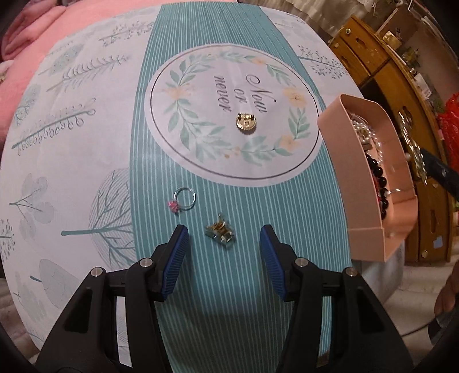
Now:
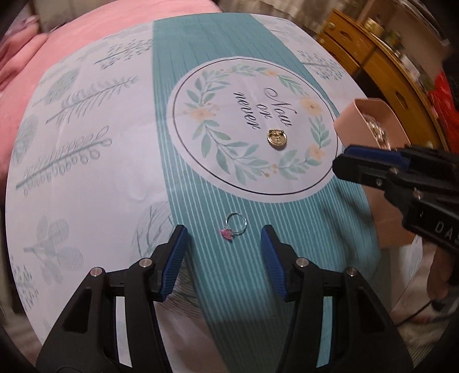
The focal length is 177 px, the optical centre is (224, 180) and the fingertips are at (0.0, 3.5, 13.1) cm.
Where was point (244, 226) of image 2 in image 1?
[193, 201]
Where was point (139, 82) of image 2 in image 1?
[131, 61]
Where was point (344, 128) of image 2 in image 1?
[326, 122]
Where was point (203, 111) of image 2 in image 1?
[180, 90]
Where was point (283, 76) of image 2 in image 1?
[272, 65]
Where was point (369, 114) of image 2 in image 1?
[360, 115]
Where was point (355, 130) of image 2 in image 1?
[337, 125]
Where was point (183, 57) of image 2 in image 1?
[177, 40]
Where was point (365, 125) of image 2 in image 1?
[348, 122]
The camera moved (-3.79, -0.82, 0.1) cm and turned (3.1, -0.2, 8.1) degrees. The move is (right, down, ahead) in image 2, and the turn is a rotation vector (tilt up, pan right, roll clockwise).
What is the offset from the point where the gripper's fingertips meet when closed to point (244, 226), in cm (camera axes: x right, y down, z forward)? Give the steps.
Match in image 1: (193, 201)
Lens distortion: small
Without the rotation = (193, 201) rotated by (-3.1, 0.2, -8.1) degrees = (197, 215)
Shift in x = 197 - 244 = -47 px
Pixels from centre = 197 - 224 = -27 px
Depth = (focal length * move right - pixels from centre * move ahead) / shift = (177 * (-3.79) - (-27) * 0.1) / (-47) = (-670.83 - (-2.7)) / (-47) = -668.13 / (-47) = 14.2 cm
Right of the camera = (x - centre x) * depth / focal length = (244 - 224) * 14.2 / 177 = 1.6 cm
Down from the camera = (y - centre y) * depth / focal length = (226 - 180) * 14.2 / 177 = 3.7 cm
Offset = (right, down, depth) - fingertips = (1.6, 3.7, 14.2) - (0.0, 3.5, 13.1) = (1.6, 0.2, 1.1) cm
Between the fingers? maybe
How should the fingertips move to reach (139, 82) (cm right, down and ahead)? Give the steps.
Match in image 1: (131, 61)
Lens distortion: too large to triangulate
Depth ≈ 17.7 cm
Right of the camera ≈ -10.6 cm
Down from the camera ≈ -12.2 cm
Offset = (right, down, depth) - fingertips = (-10.6, -12.2, 17.7) - (0.0, 3.5, 13.1) = (-10.6, -15.7, 4.6) cm
Between the fingers? no
